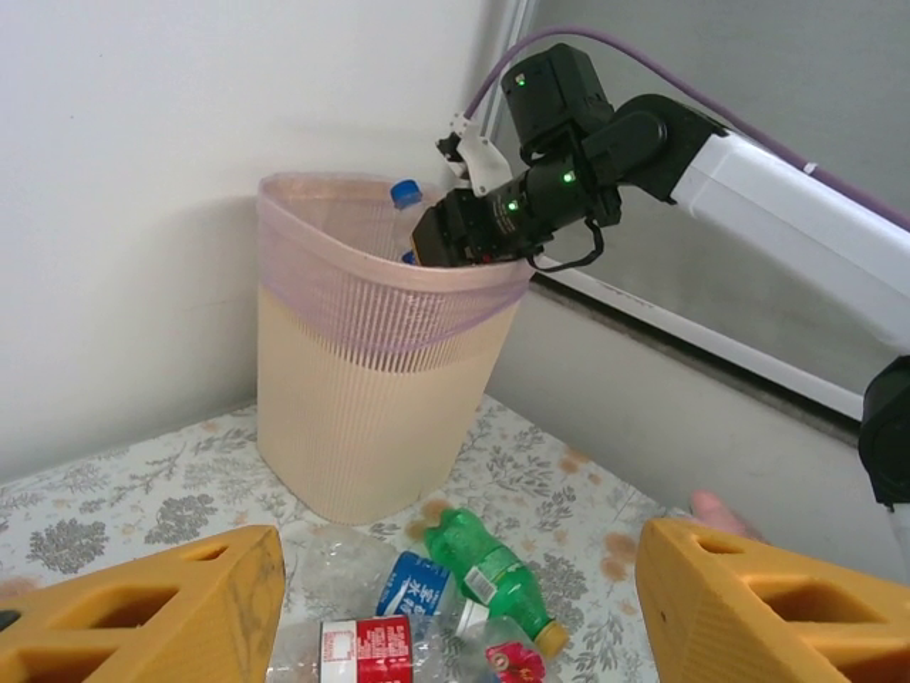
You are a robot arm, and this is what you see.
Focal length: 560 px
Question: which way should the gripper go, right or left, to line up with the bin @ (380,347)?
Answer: left

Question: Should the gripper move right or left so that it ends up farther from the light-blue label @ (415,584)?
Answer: right

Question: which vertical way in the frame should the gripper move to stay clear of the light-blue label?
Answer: up

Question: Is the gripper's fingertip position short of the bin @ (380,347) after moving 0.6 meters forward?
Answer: nope

